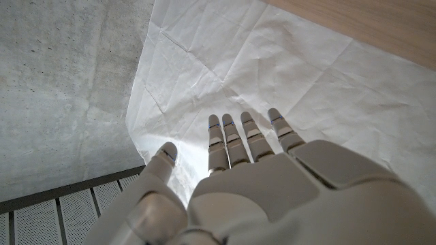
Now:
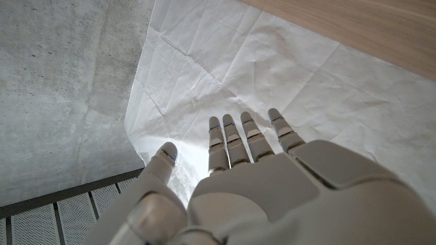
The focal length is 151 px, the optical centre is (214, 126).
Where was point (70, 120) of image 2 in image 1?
[71, 117]
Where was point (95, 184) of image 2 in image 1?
[96, 181]
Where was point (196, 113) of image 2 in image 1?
[197, 112]
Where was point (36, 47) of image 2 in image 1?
[35, 42]
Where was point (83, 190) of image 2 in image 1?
[85, 186]
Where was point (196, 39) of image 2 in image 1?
[198, 34]
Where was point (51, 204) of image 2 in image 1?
[53, 199]
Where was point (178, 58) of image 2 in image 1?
[180, 55]
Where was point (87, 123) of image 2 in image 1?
[88, 120]
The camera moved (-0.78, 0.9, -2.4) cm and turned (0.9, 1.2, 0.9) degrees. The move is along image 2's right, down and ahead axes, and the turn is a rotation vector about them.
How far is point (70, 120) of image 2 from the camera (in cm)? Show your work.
In image 1: (71, 117)
Lens distortion: small
Corrected for the turn = (71, 117) rotated by (-0.9, -1.2, -0.9) degrees = (65, 122)
Disparity in x = 65 - 70 = -5 px, too small to triangulate
Depth by eye: about 93.3 cm
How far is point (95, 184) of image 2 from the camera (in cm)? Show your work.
In image 1: (96, 181)
Lens distortion: small, but non-square pixels can throw off triangulation
Depth by eye: about 132.2 cm
